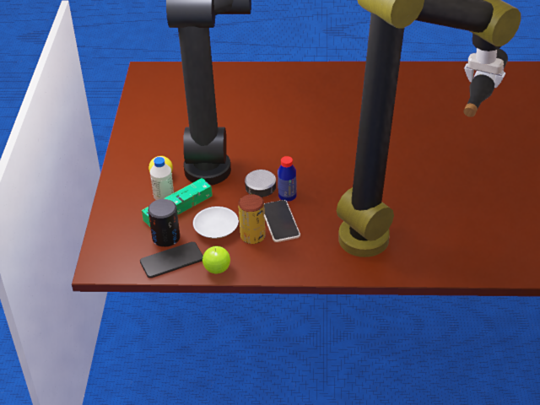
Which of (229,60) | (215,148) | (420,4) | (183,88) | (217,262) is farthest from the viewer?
(229,60)

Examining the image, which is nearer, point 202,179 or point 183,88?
point 202,179

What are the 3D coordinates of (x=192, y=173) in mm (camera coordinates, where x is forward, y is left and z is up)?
(2753, 215, 81)

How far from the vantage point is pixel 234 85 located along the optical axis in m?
3.124

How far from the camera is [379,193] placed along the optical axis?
2443 mm

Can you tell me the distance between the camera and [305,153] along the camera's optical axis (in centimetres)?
286.1

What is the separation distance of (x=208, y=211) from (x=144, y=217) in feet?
0.564

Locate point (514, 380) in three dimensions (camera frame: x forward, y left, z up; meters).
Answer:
(3.352, -0.827, -0.601)

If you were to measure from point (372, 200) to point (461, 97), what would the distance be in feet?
2.474

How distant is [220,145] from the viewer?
269.8 cm

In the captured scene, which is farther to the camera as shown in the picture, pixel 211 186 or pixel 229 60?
pixel 229 60

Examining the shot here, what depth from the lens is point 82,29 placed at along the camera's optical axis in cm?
511.0

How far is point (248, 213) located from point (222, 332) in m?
1.132

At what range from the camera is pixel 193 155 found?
8.895ft

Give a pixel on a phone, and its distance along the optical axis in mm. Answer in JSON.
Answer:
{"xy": [171, 259], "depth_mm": 2540}

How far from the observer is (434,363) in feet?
11.206

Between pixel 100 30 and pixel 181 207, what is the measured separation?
2.658 metres

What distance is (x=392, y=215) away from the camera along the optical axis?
8.216ft
